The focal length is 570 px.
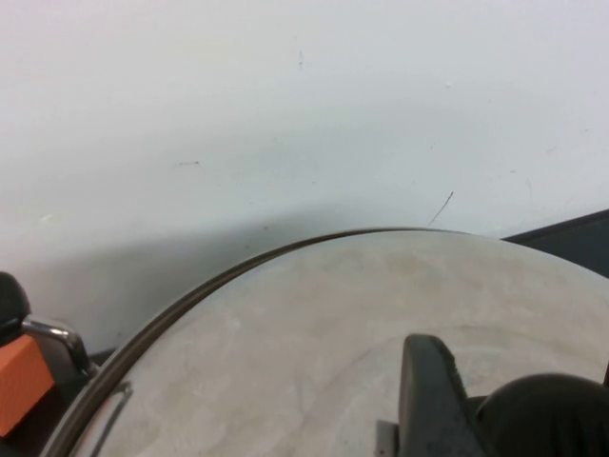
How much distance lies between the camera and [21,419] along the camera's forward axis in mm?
302

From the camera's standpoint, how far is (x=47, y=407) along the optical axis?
12.17 inches

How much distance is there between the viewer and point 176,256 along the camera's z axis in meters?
0.346

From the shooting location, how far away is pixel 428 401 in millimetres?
85
